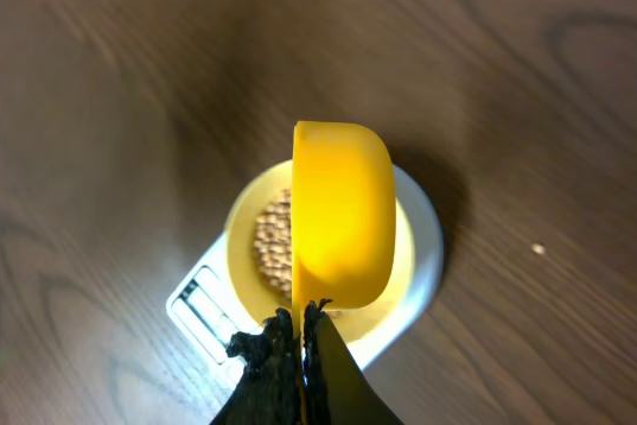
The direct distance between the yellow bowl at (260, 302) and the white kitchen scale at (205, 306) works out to 86mm.
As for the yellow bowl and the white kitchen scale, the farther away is the white kitchen scale.
